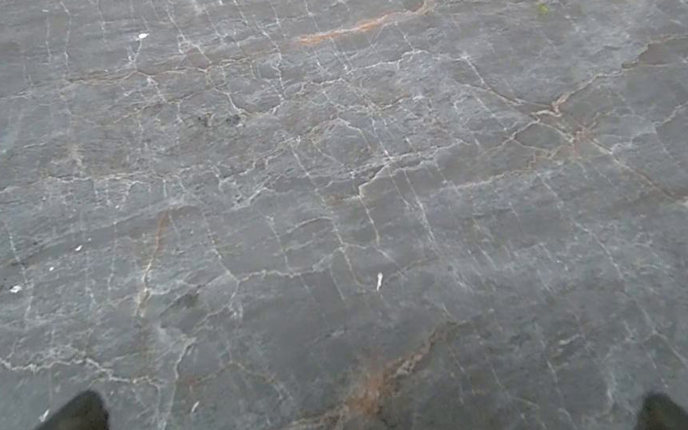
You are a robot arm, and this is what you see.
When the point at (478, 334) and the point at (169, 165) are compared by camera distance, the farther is the point at (169, 165).
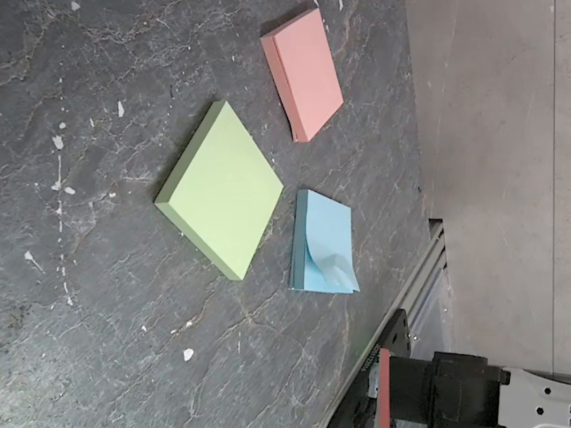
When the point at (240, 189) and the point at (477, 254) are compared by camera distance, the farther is the point at (477, 254).
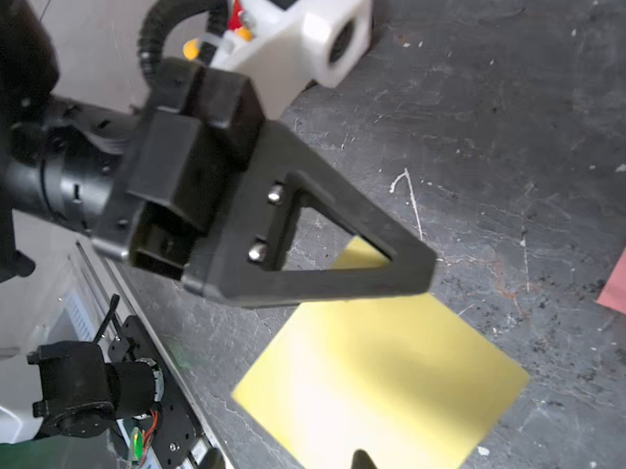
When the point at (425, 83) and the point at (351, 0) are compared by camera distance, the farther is the point at (425, 83).
